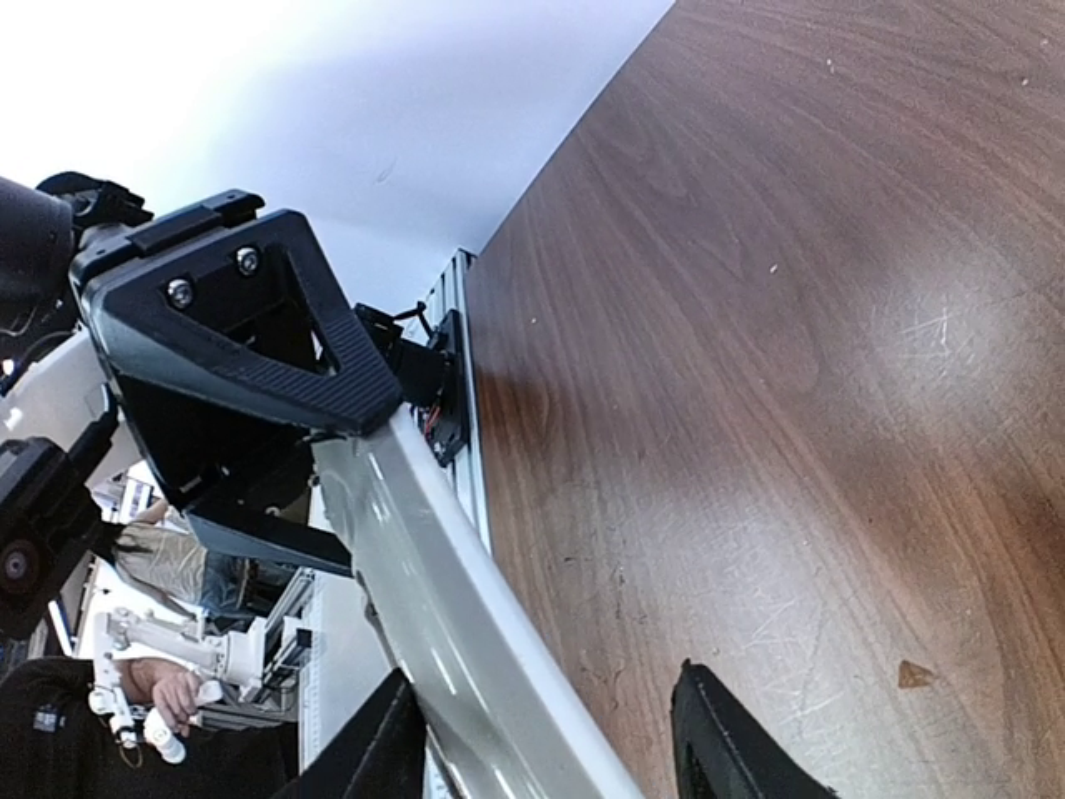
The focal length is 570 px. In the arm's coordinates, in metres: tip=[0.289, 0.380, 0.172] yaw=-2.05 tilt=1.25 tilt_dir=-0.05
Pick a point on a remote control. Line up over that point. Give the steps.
Remote control: pixel (451, 633)
Spot straight below the gripper: (878, 683)
Error right in the image ≈ 0.008 m (as if seen from straight overhead; perspective puts the point's pixel left of the landing spot)
Error up in the image ≈ 0.009 m
Image right, in the arm's axes = (cos(yaw), sin(yaw)) = (cos(-2.05), sin(-2.05)) = (-0.461, -0.887)
Image up, in the arm's axes = (-sin(yaw), cos(yaw)) = (0.887, -0.461)
Move = error right × image right + error up × image up = 0.008 × (-0.461, -0.887) + 0.009 × (0.887, -0.461) = (0.004, -0.011) m
Target = tip + move = (0.289, 0.380) + (0.004, -0.011) = (0.293, 0.369) m
Length of the move = √(0.004² + (-0.011)²) = 0.012 m
Lined up before moving (within 0.02 m)? 0.012 < 0.02, so yes
